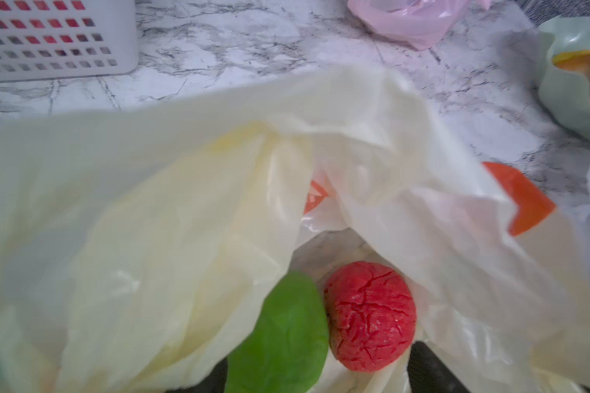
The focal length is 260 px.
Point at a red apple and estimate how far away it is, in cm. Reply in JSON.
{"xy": [371, 317], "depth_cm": 14.1}
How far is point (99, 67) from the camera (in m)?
0.24
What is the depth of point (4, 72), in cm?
21.8
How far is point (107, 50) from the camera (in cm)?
22.5
